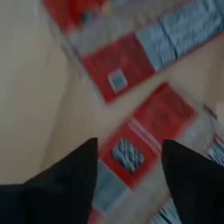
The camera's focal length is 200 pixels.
How far forward, along the gripper's axis, is the loose bag at (132, 133) from the tips of the jaws?
Options: 5.4 cm | 9.1 cm
Answer: 5.4 cm
